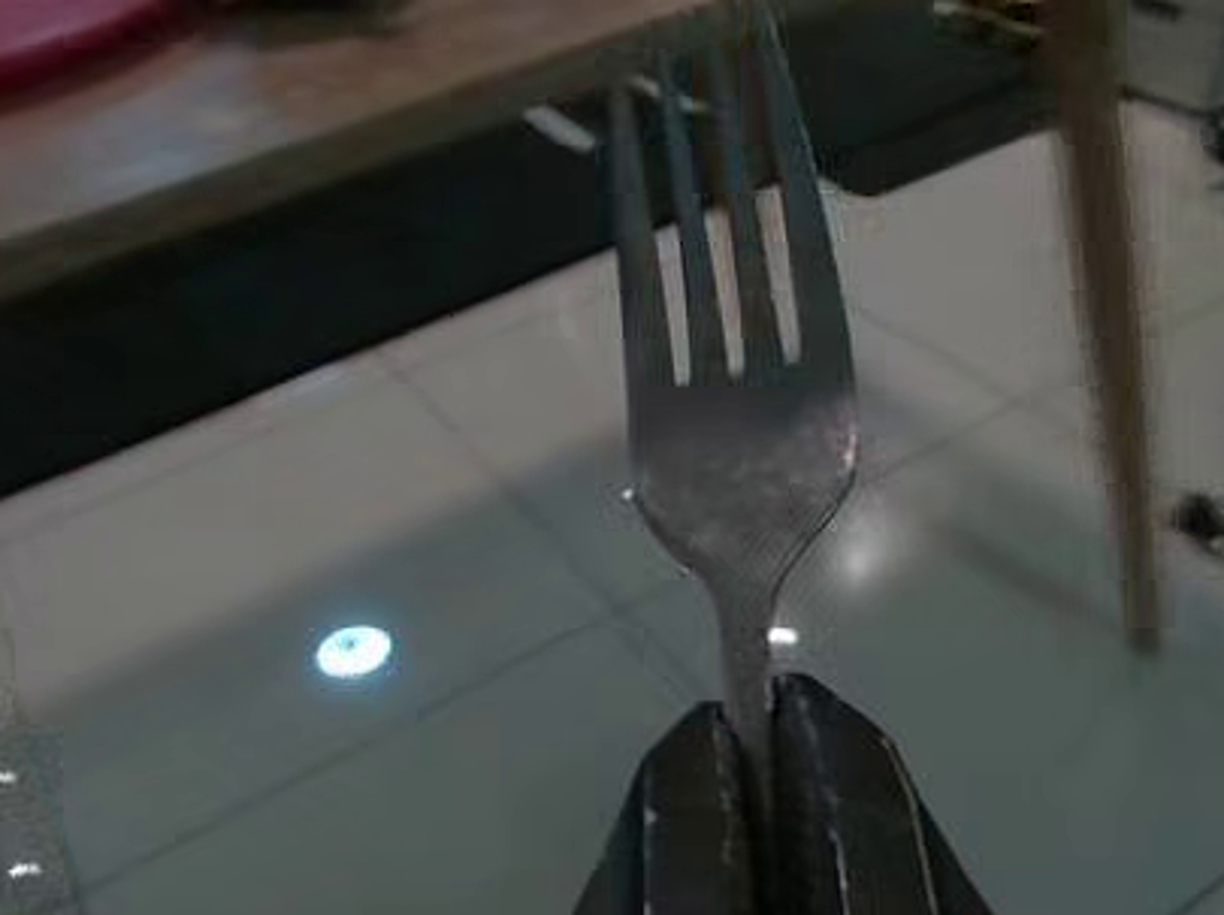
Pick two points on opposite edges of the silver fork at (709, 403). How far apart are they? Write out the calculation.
Real size: about 2.4 cm
Endpoints: (630, 409), (853, 395)
Apparent size = sqrt((853 - 630)^2 + (409 - 395)^2) = 223 px
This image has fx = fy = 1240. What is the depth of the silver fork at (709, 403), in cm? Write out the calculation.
Distance from the camera = focal length * real size / apparent size = 1240 * 2.4 / 223 = 13.3 cm
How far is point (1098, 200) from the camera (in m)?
0.840
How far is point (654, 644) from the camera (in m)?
1.189
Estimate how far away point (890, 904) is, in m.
0.075
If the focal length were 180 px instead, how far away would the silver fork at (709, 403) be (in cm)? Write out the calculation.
Distance from the camera = focal length * real size / apparent size = 180 * 2.4 / 223 = 1.9 cm
